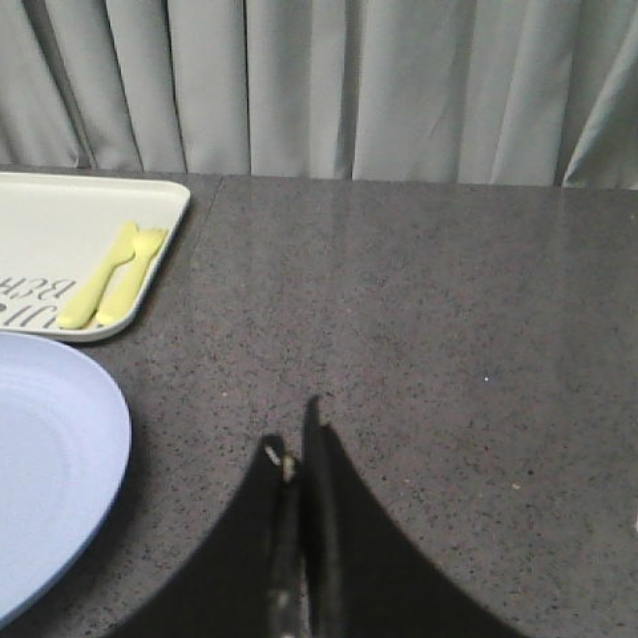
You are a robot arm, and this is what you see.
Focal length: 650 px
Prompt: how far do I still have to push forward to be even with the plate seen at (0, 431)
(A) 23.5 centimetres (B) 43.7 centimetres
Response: A

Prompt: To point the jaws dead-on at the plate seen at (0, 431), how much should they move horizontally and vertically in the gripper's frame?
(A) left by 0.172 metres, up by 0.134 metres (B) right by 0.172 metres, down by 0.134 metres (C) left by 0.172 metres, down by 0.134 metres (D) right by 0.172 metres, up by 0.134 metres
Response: C

